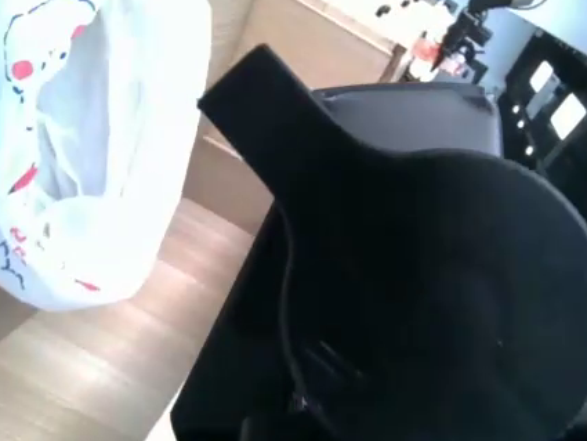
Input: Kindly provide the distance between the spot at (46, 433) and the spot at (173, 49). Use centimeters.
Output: 45.1
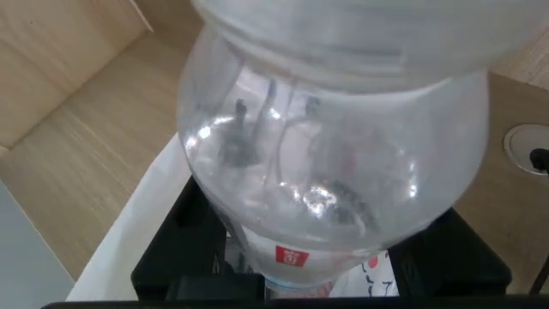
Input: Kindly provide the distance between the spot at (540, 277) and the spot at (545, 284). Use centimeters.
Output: 0.6
